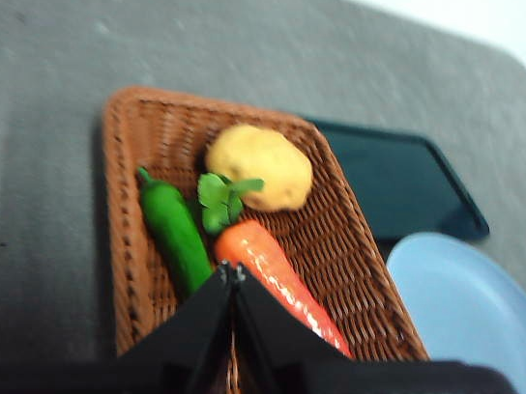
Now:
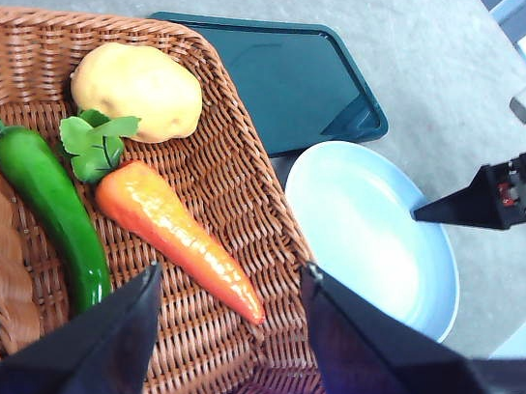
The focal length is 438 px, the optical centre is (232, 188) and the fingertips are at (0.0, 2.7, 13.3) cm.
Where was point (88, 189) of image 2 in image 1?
[206, 242]
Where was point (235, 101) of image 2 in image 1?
[342, 182]
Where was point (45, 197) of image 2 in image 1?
[177, 239]
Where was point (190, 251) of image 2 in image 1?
[294, 309]
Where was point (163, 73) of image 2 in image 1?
[283, 151]
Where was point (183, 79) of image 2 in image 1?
[298, 158]
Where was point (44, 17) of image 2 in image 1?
[193, 101]
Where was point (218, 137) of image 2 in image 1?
[323, 213]
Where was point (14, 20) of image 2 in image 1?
[170, 101]
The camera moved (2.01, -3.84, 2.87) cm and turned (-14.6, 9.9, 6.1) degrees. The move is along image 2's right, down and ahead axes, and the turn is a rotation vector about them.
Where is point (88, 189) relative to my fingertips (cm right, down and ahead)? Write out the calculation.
Same point in image 1: (206, 242)
Lens distortion: small
Without the rotation = (206, 242) rotated by (14.6, -9.9, -6.1) degrees = (128, 136)
Shift in y = 136 − 189 = -53 px
Pixels from centre = 136 − 188 = -52 px
Depth = (focal length × move down − pixels from centre × move ahead) / shift = (438 × (-3.84) − (-52) × 2.87) / (-53) = (-1681.92 − (-149.24)) / (-53) = -1532.68 / (-53) = 28.9 cm
Right of the camera = (x − centre x) × depth / focal length = (88 − 232) × 28.9 / 438 = -9.5 cm
Down from the camera = (y − centre y) × depth / focal length = (189 − 188) × 28.9 / 438 = 0.1 cm
Offset = (right, down, depth) − fingertips = (-9.5, 0.1, 28.9) − (0.0, 2.7, 13.3) = (-9.5, -2.6, 15.6) cm
Between the fingers? no
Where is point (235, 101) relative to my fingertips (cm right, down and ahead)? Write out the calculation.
Same point in image 1: (342, 182)
Lens distortion: small
Without the rotation = (342, 182) rotated by (14.6, -9.9, -6.1) degrees = (259, 61)
Shift in y = 61 − 101 = -40 px
Pixels from centre = 61 − 188 = -127 px
Depth = (focal length × move down − pixels from centre × move ahead) / shift = (438 × (-3.84) − (-127) × 2.87) / (-40) = (-1681.92 − (-364.49)) / (-40) = -1317.43 / (-40) = 32.9 cm
Right of the camera = (x − centre x) × depth / focal length = (235 − 232) × 32.9 / 438 = 0.2 cm
Down from the camera = (y − centre y) × depth / focal length = (101 − 188) × 32.9 / 438 = -6.5 cm
Offset = (right, down, depth) − fingertips = (0.2, -6.5, 32.9) − (0.0, 2.7, 13.3) = (0.2, -9.2, 19.6) cm
Between the fingers? no
